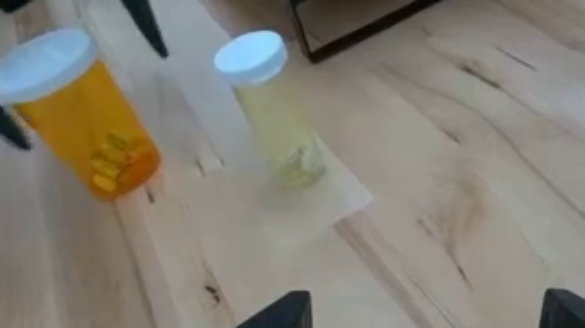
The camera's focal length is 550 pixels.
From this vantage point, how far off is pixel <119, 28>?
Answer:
Looks like 43.5 centimetres.
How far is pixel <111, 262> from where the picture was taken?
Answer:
Somewhere near 24.5 centimetres.
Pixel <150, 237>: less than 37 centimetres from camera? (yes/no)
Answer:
yes
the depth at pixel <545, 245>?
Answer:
The depth is 17.9 centimetres.
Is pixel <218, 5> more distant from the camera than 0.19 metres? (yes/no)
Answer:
yes
